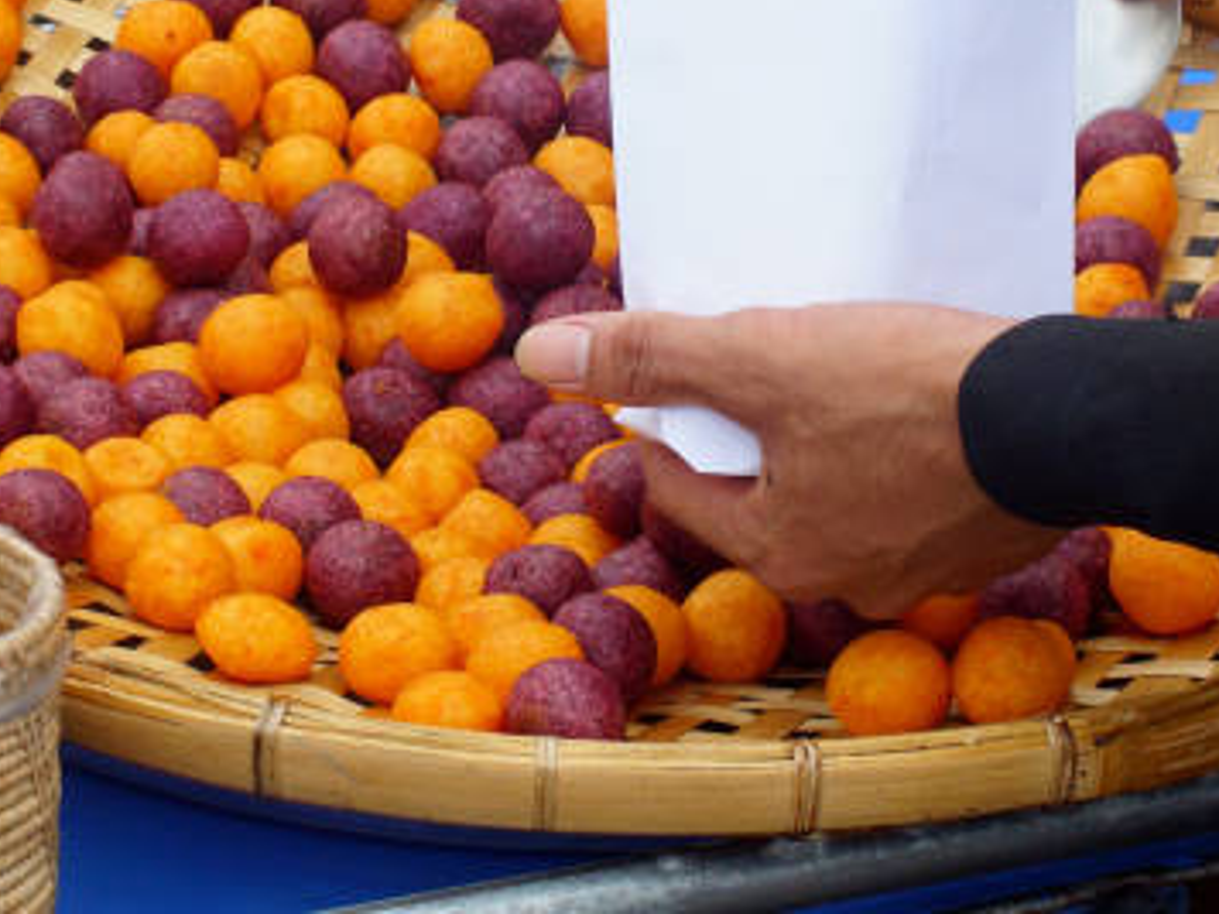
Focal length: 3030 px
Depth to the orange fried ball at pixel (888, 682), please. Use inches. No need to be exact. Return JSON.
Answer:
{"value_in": 31}
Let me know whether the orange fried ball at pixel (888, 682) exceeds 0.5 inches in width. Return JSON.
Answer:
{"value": true}
